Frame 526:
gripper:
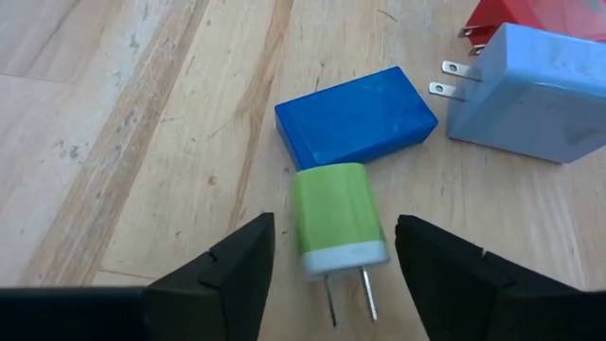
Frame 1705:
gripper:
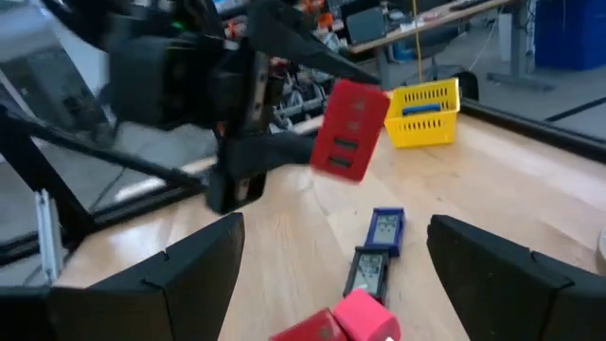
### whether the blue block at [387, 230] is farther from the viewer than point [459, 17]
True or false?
False

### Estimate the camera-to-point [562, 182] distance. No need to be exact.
~0.33 m

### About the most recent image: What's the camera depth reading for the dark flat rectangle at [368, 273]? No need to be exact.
~0.28 m

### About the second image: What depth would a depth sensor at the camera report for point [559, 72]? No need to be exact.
~2.62 m

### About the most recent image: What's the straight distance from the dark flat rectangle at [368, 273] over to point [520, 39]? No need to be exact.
~3.01 m

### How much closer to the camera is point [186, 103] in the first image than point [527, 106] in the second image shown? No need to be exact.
2.14 m

